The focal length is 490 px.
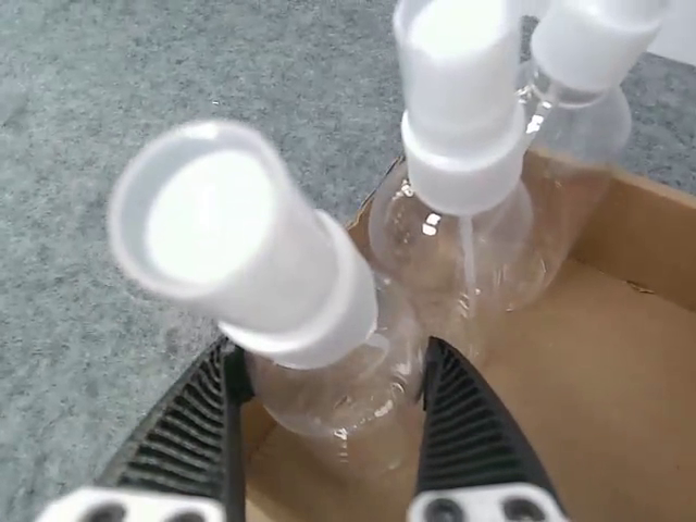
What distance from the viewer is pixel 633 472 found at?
171 mm

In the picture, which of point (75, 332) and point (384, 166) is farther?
point (384, 166)

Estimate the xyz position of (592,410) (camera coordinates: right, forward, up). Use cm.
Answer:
(8.7, 18.3, -5.5)

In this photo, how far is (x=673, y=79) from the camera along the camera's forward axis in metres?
0.274

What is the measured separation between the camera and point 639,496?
16.7cm

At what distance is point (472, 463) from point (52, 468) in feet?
0.563

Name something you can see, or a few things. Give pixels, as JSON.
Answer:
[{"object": "clear bottle", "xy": [332, 375]}]

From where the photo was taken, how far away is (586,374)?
18.9 cm

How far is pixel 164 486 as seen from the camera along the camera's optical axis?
7.8 cm

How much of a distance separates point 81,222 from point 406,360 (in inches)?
8.06

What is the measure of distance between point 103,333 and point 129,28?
0.223 m

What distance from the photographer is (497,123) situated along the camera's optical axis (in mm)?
83

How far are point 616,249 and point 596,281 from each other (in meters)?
0.018

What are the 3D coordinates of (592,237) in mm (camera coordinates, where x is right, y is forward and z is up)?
(94, 199, 10)

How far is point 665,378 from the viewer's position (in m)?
0.186

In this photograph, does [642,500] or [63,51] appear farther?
[63,51]

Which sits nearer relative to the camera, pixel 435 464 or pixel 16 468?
pixel 435 464

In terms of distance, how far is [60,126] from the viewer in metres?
0.282
